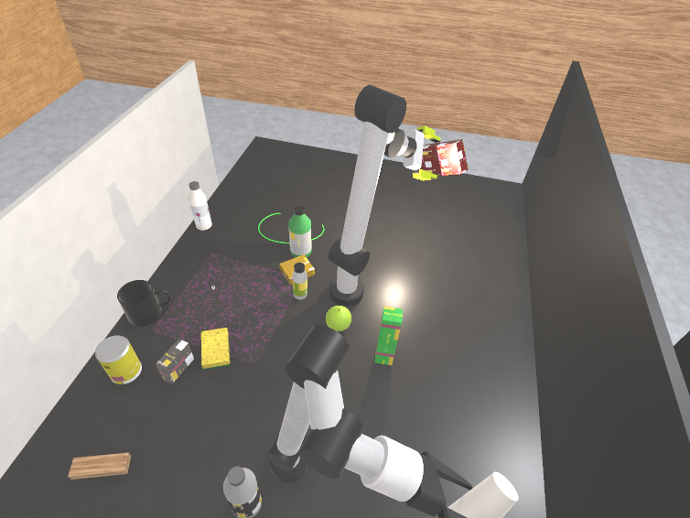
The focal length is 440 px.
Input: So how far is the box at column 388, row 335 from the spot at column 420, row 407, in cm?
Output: 19.9 cm
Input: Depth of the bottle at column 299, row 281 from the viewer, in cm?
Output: 124.0 cm
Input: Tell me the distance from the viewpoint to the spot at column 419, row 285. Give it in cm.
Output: 135.7 cm
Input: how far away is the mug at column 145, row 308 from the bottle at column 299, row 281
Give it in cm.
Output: 41.2 cm
